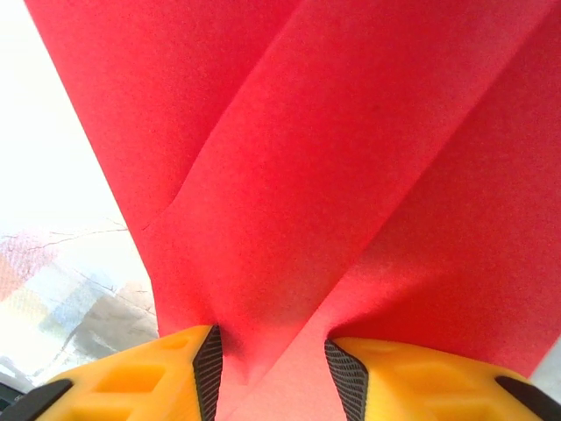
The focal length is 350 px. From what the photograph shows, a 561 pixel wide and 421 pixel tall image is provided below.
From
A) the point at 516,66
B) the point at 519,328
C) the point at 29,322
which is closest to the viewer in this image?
the point at 516,66

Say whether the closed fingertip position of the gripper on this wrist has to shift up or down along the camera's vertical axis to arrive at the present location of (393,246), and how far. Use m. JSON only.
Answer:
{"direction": "up", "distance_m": 0.029}

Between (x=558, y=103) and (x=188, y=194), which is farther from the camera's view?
(x=188, y=194)

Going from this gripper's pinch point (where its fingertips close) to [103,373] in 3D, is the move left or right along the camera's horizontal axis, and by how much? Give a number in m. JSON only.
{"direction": "left", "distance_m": 0.035}

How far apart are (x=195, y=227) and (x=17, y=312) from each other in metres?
0.128

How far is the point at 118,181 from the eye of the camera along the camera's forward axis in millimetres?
76

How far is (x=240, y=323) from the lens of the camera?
86mm

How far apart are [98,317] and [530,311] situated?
12.4cm

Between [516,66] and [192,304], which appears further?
[192,304]

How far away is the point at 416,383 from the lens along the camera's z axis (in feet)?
0.205

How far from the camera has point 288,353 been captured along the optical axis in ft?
0.296

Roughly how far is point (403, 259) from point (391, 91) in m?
0.031

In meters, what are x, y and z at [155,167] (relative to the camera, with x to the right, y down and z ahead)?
(-0.025, -0.009, 0.071)

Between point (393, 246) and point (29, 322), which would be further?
point (29, 322)

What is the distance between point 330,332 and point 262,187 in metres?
0.040

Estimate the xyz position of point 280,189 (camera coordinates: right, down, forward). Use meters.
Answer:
(0.001, -0.004, 0.064)

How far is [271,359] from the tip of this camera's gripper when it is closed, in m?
0.005

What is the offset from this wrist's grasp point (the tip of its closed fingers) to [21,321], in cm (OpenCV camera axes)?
(-11.8, 1.5, 6.3)

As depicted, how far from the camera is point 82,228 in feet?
0.280

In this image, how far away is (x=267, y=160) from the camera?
6.1cm

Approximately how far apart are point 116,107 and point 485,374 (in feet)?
0.280

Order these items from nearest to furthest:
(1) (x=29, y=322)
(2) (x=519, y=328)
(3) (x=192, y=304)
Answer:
(2) (x=519, y=328), (3) (x=192, y=304), (1) (x=29, y=322)

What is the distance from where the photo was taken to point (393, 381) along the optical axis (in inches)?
2.41

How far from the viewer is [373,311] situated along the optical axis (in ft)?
0.240

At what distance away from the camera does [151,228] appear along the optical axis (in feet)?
0.264

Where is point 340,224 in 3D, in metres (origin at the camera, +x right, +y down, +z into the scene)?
(0.012, 0.002, 0.064)
